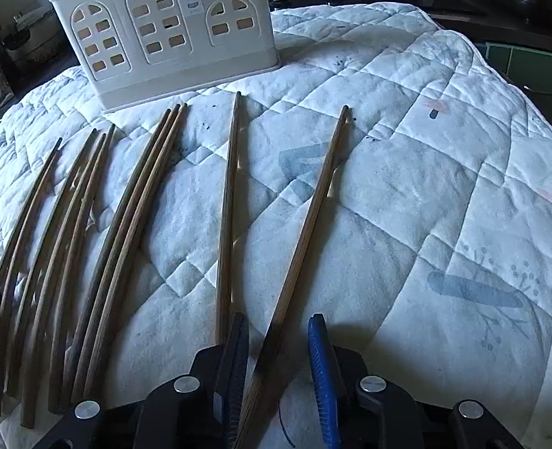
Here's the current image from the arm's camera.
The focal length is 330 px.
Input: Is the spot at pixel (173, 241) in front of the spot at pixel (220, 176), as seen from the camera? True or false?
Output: true
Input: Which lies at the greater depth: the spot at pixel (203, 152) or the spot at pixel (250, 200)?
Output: the spot at pixel (203, 152)
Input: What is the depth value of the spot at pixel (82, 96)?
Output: approx. 34.8 cm
